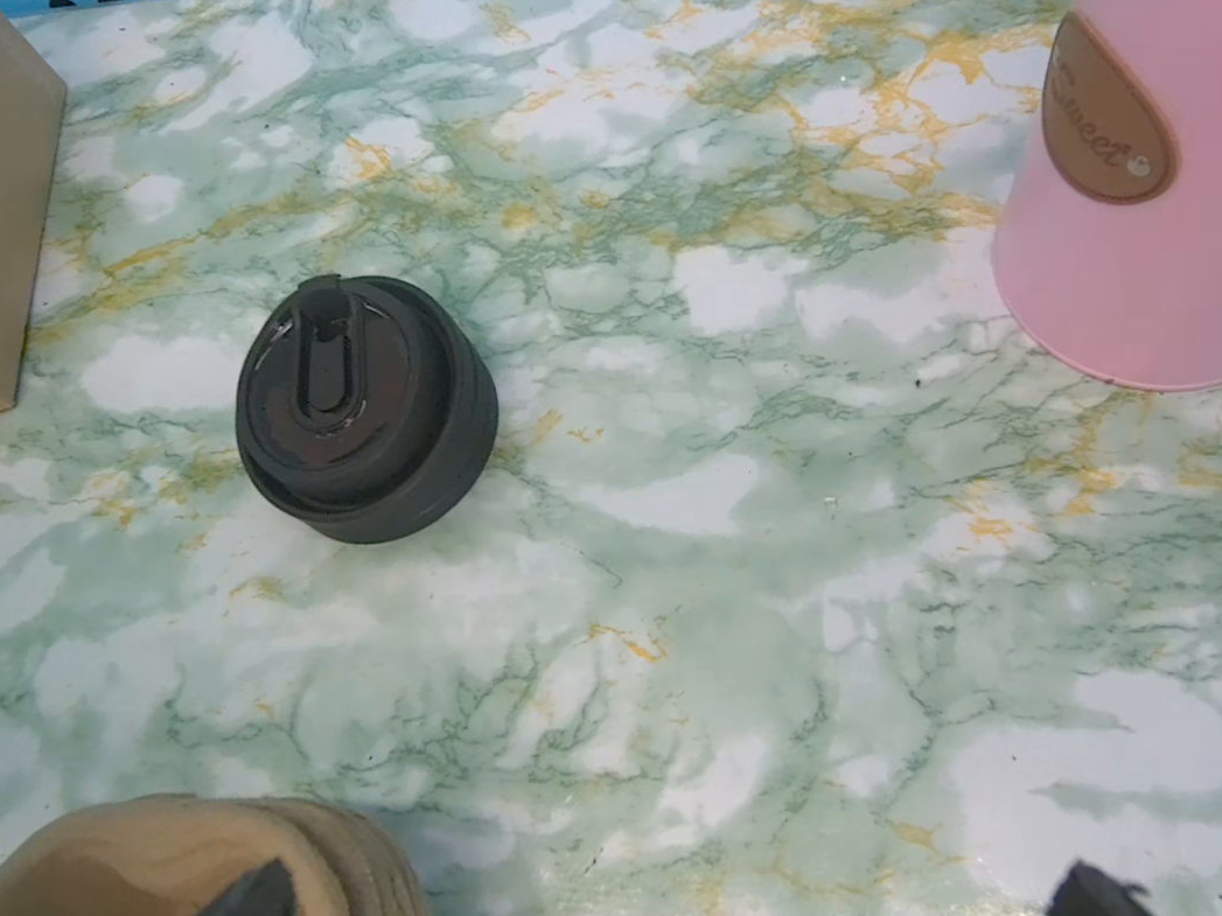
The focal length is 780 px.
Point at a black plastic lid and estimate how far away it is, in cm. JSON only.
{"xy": [364, 389], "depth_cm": 26.9}
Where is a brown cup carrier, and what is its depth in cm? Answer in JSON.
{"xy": [116, 875], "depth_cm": 18.7}
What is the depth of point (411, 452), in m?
0.273
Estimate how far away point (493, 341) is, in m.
0.322
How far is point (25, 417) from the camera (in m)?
0.333
